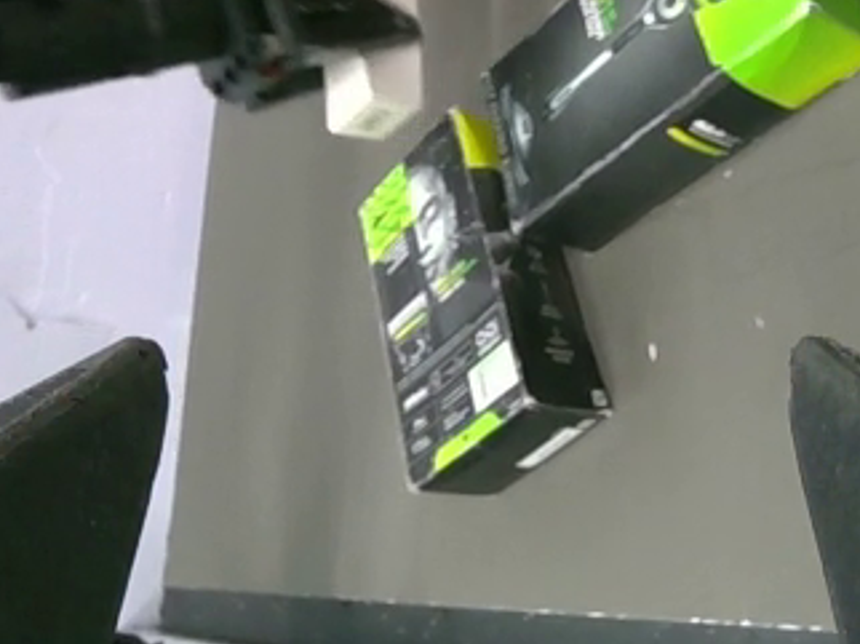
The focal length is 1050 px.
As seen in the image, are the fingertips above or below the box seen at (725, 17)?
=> below
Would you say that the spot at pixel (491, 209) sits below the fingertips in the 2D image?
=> no
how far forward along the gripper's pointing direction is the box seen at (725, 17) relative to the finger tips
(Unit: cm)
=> 25.8 cm
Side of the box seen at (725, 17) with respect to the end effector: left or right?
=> right
